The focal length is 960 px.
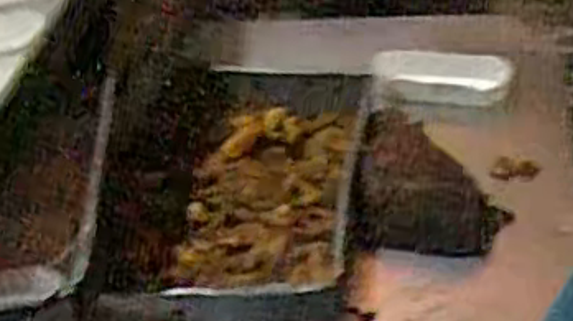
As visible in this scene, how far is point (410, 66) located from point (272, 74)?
15.6 cm

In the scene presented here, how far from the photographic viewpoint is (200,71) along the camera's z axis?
1.04 meters

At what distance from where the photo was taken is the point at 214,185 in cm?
90.8

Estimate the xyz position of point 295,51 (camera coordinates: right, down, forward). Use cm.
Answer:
(0.9, -11.7, 104.3)

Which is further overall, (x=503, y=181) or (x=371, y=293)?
(x=503, y=181)

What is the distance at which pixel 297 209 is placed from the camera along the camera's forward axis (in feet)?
2.84

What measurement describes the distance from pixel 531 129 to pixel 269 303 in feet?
1.31

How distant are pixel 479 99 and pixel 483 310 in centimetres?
34.5

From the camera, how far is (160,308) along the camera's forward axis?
749 mm

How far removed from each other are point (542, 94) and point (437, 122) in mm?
120

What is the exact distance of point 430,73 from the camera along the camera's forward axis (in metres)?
1.08

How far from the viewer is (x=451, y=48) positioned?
3.597 ft

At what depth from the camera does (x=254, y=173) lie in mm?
924

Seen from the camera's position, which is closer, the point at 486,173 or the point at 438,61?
the point at 486,173

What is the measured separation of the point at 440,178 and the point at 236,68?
0.865ft

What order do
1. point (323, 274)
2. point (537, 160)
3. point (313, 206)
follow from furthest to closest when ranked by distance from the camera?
point (537, 160) → point (313, 206) → point (323, 274)

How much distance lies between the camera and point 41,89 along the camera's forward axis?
73.3cm

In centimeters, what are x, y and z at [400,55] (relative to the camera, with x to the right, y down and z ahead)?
(12.5, -11.5, 106.9)

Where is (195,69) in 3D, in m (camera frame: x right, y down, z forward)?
(-0.098, -0.097, 1.034)

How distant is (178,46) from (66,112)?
298 millimetres

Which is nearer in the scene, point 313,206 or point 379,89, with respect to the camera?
point 313,206

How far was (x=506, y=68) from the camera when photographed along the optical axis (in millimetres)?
1074

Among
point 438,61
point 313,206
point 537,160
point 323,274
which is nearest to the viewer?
point 323,274
